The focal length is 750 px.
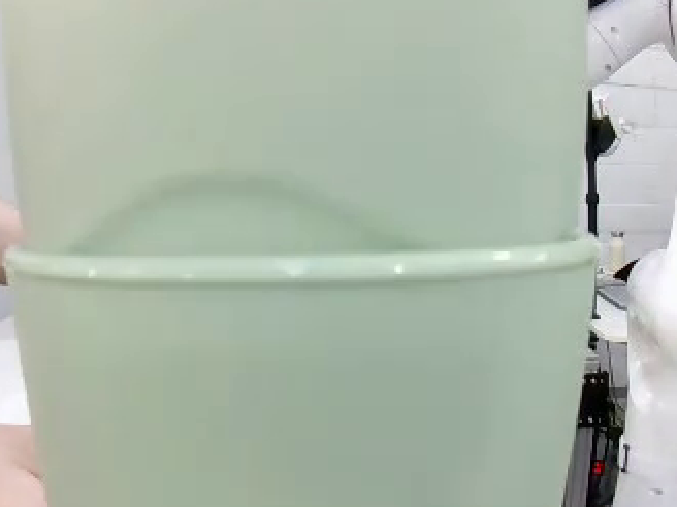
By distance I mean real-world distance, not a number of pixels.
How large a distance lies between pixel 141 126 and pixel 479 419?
4.3 cm

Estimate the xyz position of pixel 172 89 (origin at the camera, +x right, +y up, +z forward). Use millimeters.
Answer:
(-14, 15, 64)

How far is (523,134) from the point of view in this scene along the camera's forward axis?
0.233 feet

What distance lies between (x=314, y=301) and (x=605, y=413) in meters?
2.198

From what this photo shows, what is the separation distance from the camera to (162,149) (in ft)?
0.215

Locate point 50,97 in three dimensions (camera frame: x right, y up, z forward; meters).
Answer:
(-0.028, 0.016, 0.069)

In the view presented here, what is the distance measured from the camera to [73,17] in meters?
0.066

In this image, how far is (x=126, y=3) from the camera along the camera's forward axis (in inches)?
2.50

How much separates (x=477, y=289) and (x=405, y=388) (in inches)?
0.45

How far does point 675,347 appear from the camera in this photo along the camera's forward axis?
2.511ft

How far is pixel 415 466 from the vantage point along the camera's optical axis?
0.071m

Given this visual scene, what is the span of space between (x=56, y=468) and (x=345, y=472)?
0.111ft

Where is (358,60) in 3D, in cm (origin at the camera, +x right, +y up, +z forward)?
(0.2, 1.7, 6.4)

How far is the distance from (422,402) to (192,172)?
0.098 ft

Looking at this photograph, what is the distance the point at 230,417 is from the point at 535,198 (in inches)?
1.44

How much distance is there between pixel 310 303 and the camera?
0.065m

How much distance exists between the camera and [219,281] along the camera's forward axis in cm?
6.4

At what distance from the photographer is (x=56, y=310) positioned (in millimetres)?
70
